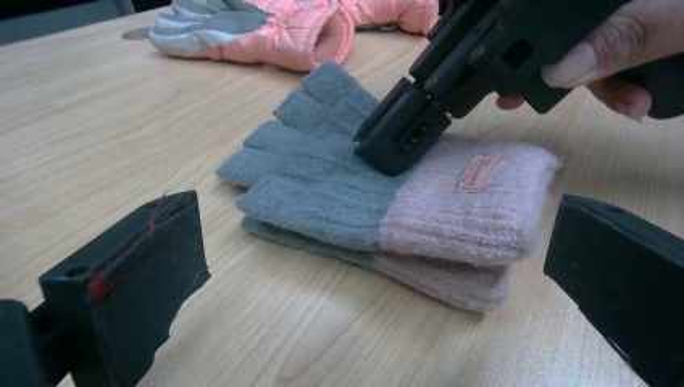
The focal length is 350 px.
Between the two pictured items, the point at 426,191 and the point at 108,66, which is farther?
the point at 108,66

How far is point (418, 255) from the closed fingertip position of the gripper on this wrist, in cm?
3.7

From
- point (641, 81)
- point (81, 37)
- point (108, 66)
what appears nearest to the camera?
point (641, 81)

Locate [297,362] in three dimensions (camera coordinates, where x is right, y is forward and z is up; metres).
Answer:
(-0.016, 0.123, -0.059)

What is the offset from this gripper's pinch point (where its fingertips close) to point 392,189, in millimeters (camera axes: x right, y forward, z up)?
(12, 39, 9)

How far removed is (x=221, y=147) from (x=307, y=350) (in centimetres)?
14.5

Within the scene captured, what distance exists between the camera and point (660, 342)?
0.065 metres

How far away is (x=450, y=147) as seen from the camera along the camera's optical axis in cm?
16.4

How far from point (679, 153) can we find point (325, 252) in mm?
230

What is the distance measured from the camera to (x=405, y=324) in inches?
5.25

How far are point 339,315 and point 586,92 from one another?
10.82 inches

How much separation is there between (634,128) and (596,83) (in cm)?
10.5

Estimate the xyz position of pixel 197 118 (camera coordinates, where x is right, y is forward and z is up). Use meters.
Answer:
(-0.104, 0.252, 0.054)

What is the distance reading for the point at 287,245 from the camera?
16.3 cm

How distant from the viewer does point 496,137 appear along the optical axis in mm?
229

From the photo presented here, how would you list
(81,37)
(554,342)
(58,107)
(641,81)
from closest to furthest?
(554,342), (641,81), (58,107), (81,37)

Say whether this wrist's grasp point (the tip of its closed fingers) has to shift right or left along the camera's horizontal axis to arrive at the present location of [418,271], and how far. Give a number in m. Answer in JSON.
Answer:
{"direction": "right", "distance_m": 0.021}

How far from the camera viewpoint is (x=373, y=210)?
145 mm

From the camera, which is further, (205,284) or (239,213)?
(239,213)

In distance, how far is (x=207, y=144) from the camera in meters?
0.227

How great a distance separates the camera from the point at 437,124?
0.149 meters

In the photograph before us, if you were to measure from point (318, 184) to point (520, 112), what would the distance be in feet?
0.585

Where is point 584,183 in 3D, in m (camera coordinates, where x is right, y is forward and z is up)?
(0.137, 0.196, 0.006)

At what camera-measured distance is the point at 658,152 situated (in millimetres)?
217

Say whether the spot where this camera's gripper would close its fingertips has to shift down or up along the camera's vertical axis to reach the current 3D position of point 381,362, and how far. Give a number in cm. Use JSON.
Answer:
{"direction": "down", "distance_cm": 5.2}

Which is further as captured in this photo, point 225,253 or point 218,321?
point 225,253
